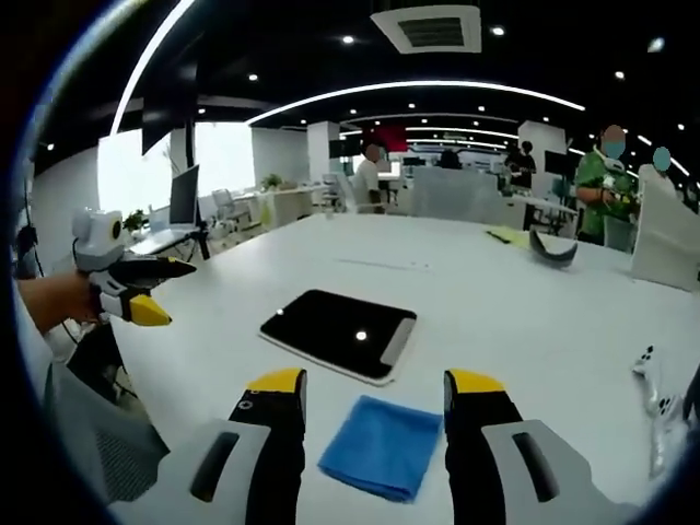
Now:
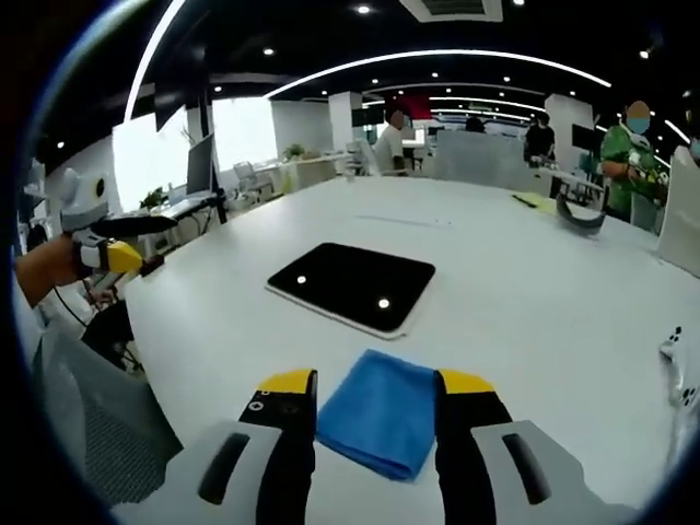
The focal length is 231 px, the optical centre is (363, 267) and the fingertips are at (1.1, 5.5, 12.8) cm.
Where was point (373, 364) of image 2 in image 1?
[369, 410]
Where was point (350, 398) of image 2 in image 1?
[350, 438]
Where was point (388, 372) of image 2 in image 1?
[383, 417]
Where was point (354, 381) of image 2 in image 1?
[353, 424]
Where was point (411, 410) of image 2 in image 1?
[407, 446]
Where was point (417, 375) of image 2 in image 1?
[409, 417]
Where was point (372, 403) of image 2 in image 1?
[370, 443]
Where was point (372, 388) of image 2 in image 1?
[369, 431]
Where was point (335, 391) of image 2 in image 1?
[336, 432]
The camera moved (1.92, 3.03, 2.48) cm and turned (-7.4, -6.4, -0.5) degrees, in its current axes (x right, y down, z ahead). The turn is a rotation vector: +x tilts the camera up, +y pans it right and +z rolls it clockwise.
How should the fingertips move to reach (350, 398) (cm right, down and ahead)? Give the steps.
Match in image 1: (350, 438)
Lens distortion: too large to triangulate
Depth: about 17.2 cm
Right of the camera: about -1.1 cm
Down from the camera: about 11.0 cm
From the fingertips = (right, down, depth) - fingertips = (-1.1, 11.0, 17.2) - (1.1, 5.5, 12.8) = (-2.2, 5.5, 4.4) cm
Between the fingers? no
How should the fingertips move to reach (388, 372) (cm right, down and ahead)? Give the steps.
Match in image 1: (383, 417)
Lens distortion: noticeable, but triangulation still works here
With the camera's turn undone = (383, 417) rotated by (7.4, 6.4, 0.5) degrees = (406, 380)
Parallax in x = 406 - 388 = 18 px
Pixels from centre = 406 - 363 = 43 px
Depth = (focal length * move right - pixels from centre * move ahead) / parallax = (231 * 1.92 - 43 * 2.48) / 18 = (443.52 - 106.64) / 18 = 336.88 / 18 = 18.7 cm
Right of the camera: about 2.3 cm
Down from the camera: about 9.2 cm
From the fingertips = (right, down, depth) - fingertips = (2.3, 9.2, 18.7) - (1.1, 5.5, 12.8) = (1.2, 3.7, 5.9) cm
Between the fingers? no
